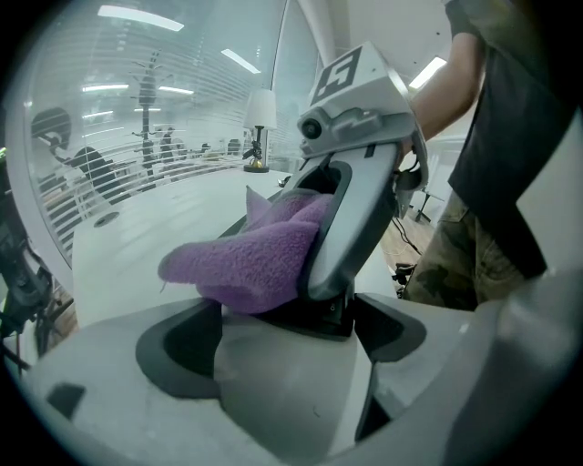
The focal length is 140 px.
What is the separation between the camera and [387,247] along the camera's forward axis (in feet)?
5.140

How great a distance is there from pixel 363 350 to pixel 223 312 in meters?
0.115

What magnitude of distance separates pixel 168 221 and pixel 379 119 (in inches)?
12.22

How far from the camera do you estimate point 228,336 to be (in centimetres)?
8.1

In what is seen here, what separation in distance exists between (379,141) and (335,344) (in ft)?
0.549

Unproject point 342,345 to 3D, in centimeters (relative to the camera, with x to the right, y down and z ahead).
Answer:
(3.9, 8.7, 8.4)

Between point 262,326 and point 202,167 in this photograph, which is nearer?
point 262,326

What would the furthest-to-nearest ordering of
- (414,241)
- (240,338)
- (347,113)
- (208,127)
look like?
(414,241) → (208,127) → (347,113) → (240,338)

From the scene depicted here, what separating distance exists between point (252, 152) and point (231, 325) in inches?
27.05

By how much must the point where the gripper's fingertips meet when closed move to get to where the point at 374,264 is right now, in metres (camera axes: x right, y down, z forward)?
(0.104, -0.009, 0.057)

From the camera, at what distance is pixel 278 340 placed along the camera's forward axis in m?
0.084

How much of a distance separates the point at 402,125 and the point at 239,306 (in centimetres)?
17.7

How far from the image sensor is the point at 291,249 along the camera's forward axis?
0.274 ft

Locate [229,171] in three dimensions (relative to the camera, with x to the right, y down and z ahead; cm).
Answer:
(-28.3, -27.5, 56.9)

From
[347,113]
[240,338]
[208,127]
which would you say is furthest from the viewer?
[208,127]

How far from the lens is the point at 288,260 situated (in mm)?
82

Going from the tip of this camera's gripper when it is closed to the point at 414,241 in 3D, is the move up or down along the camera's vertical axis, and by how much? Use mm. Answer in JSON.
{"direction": "down", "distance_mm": 107}

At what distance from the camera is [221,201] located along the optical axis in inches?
10.93

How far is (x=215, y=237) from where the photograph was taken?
0.175 m

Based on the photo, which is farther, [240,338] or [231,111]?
[231,111]

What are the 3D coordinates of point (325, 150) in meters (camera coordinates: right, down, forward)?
(0.035, -0.083, 0.126)

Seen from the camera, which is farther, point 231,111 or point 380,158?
point 231,111

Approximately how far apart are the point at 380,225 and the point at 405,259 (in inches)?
74.06

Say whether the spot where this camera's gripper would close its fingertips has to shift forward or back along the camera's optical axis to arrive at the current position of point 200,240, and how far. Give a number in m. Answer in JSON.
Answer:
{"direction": "forward", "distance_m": 0.054}

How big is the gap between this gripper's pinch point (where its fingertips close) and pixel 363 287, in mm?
74

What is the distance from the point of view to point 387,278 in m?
0.145

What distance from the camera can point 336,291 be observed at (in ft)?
0.293
